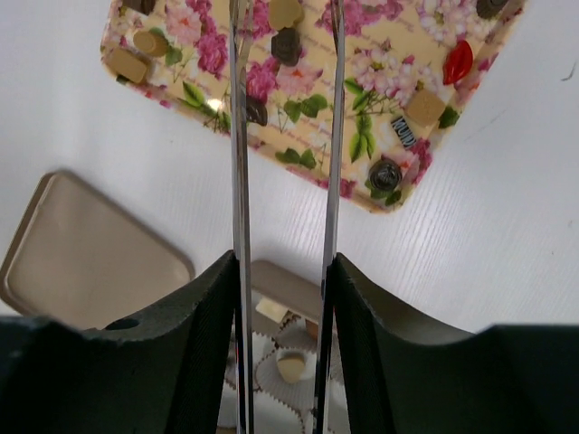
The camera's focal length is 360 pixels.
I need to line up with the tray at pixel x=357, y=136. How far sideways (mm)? right 59 mm
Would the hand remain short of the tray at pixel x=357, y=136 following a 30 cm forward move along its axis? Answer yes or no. no
